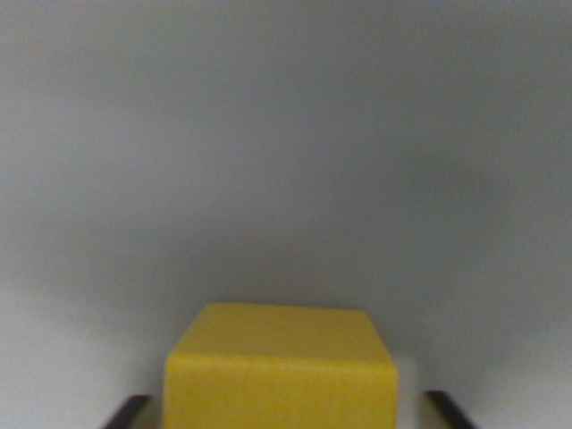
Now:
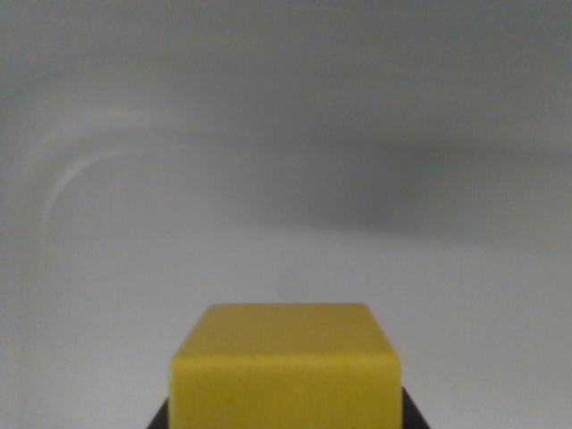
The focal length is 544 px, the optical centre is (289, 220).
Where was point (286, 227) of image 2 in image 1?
[282, 174]
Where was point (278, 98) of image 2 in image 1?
out of view
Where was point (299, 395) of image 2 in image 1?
moved
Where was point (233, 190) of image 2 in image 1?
[190, 109]
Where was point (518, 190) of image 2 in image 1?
out of view
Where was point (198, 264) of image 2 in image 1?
[131, 237]
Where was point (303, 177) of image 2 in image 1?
[312, 86]
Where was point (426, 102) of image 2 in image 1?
out of view
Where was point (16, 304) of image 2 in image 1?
out of view
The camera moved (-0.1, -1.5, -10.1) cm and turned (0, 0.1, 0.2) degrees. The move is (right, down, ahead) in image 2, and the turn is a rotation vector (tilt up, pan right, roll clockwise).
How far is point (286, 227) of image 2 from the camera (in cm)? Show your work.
In image 1: (282, 174)
Lens distortion: small
Without the rotation = (282, 174) rotated by (0, -0.1, -0.2) degrees = (281, 174)
Shift in y = 174 − 227 = -53 px
Pixels from centre = 174 − 220 = -46 px
Depth = (focal length × move down − pixels from centre × move ahead) / shift = (544 × (-1.5) − (-46) × (-10.1)) / (-53) = (-816 − 464.6) / (-53) = -1280.6 / (-53) = 24.2 cm
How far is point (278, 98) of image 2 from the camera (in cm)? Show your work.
In image 1: out of view, so can't triangulate
Estimated depth ≈ 23.6 cm
